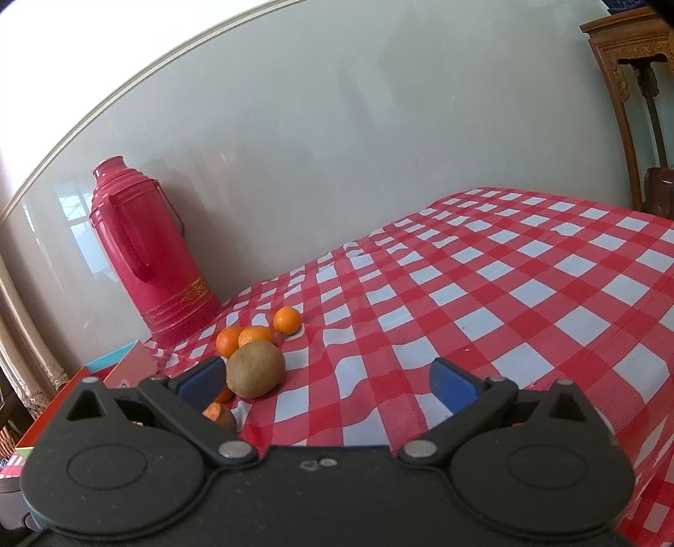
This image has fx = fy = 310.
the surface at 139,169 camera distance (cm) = 54
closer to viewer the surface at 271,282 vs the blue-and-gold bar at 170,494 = No blue-and-gold bar in view
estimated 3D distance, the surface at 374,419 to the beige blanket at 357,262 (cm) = Not visible
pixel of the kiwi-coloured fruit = 255,369
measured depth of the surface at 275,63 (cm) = 50
